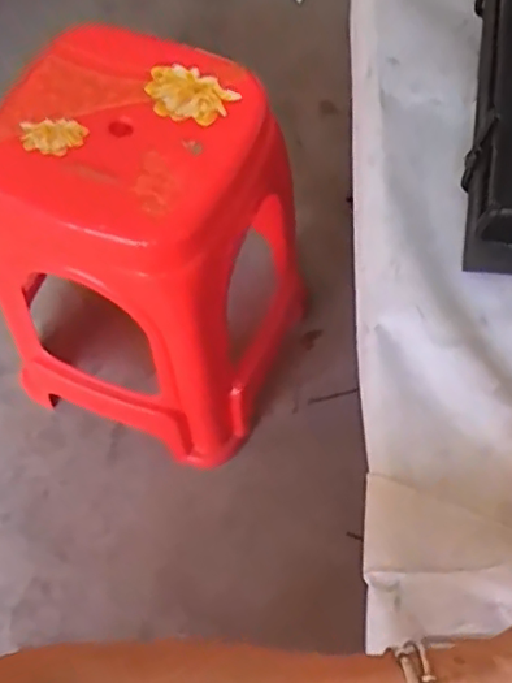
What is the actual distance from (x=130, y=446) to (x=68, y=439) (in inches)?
4.48

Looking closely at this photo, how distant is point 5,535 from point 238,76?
713mm

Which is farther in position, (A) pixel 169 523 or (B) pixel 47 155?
(A) pixel 169 523

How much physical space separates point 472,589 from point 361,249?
0.982ft

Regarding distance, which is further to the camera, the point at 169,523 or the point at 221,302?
the point at 169,523

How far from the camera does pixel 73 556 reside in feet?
3.48

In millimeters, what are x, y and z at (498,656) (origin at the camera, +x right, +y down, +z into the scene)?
(126, 163, 374)

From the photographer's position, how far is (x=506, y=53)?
640mm

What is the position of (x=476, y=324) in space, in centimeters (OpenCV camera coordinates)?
(16.7, -1.2, 57.6)

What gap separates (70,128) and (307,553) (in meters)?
0.67

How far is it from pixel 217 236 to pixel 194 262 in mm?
40

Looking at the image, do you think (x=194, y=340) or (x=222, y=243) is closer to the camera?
(x=222, y=243)

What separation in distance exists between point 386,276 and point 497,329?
0.10 meters

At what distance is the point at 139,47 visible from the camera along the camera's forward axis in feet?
2.98

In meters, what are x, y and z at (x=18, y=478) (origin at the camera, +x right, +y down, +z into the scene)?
(-0.363, 0.209, 1.119)

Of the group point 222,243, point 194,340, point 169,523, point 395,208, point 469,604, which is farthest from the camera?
point 169,523

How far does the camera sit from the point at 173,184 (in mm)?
803

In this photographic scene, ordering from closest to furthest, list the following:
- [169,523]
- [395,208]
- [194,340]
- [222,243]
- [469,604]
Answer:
[469,604], [395,208], [222,243], [194,340], [169,523]

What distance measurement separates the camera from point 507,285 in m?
0.59

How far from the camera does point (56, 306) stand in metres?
1.25

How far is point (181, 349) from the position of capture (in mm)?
948

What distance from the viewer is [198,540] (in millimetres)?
1089

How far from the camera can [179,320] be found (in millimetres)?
905
